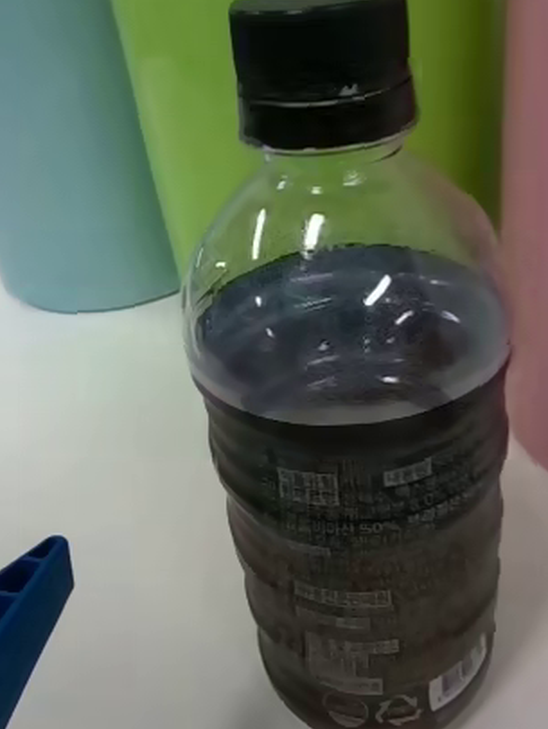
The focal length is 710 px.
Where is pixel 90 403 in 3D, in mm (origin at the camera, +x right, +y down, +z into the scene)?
(-86, 18, 342)

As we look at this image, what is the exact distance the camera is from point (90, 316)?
40.9cm

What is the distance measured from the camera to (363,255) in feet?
0.404

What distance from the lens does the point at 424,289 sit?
0.125 metres

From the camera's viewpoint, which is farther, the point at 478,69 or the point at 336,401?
the point at 478,69

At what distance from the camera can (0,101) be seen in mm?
331

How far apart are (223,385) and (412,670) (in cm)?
8.8

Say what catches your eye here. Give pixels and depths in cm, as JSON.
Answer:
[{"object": "bottle", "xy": [351, 451], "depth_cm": 12.6}]

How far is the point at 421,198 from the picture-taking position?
0.127m

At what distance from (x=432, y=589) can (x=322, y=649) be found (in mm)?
31

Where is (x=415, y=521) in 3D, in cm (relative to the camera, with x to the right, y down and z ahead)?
(2.8, 3.1, 13.7)

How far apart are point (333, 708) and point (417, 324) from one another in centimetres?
11.0

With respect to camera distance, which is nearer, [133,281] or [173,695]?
[173,695]

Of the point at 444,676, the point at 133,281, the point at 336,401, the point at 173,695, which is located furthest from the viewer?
the point at 133,281

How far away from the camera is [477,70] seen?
0.799 feet

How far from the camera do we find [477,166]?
0.875 ft

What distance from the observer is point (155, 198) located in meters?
0.370
